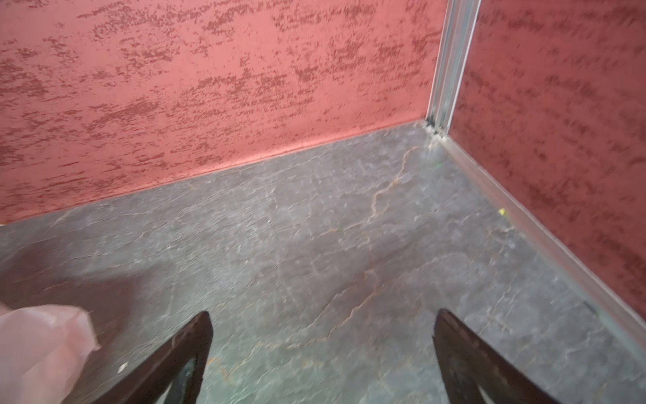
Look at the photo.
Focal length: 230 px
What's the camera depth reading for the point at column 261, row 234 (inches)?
Approximately 12.4 inches.
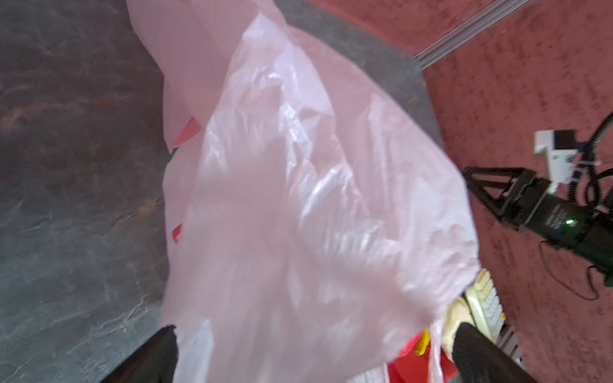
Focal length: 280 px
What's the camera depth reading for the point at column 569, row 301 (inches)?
Approximately 24.4 inches.
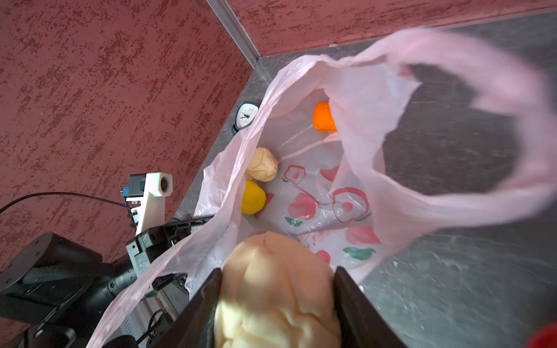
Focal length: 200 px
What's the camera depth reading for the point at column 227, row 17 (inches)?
Approximately 23.9 inches.
